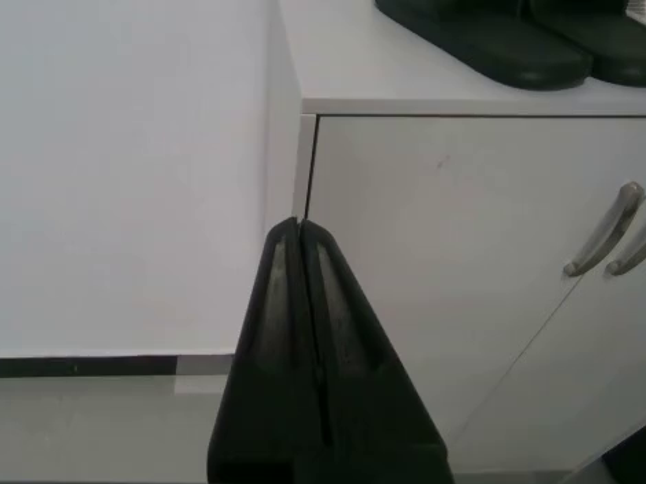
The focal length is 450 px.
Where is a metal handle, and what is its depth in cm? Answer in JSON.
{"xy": [595, 252], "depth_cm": 32.3}
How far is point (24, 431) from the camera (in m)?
0.80
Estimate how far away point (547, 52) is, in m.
0.26
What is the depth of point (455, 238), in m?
0.32
